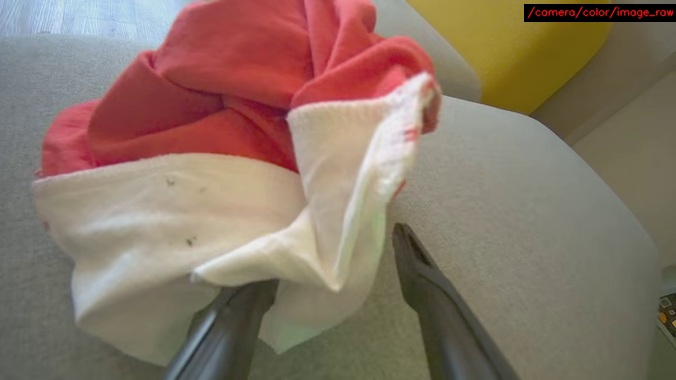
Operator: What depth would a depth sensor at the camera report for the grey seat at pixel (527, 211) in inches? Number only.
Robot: 11.9
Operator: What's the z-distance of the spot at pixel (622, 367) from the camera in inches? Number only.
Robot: 8.4
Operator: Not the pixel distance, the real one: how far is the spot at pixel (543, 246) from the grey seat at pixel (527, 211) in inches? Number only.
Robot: 1.8
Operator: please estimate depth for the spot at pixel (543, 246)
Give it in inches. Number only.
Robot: 10.7
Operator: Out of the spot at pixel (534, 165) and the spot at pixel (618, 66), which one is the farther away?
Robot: spot at pixel (618, 66)
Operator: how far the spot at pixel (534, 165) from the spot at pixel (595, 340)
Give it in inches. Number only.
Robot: 9.9
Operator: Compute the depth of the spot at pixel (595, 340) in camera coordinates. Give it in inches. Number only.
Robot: 8.7
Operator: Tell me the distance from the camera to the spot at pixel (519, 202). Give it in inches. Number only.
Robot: 12.0
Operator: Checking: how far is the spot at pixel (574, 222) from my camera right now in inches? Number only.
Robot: 13.3
